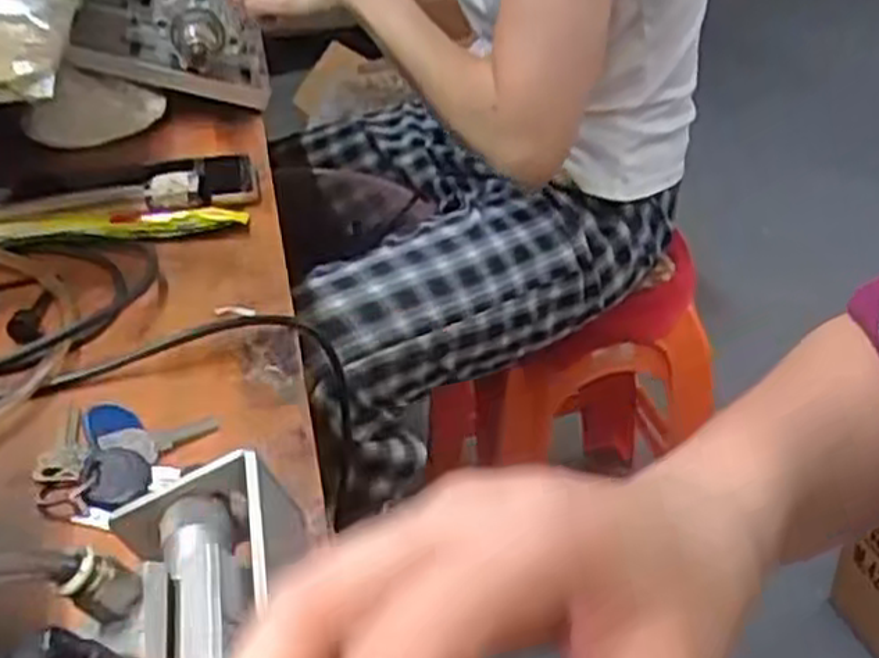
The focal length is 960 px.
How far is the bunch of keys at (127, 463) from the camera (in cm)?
44.6
